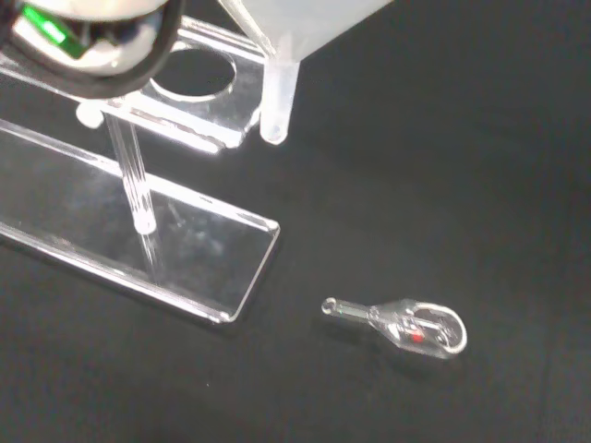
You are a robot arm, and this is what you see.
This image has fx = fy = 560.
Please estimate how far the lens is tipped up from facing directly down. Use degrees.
35
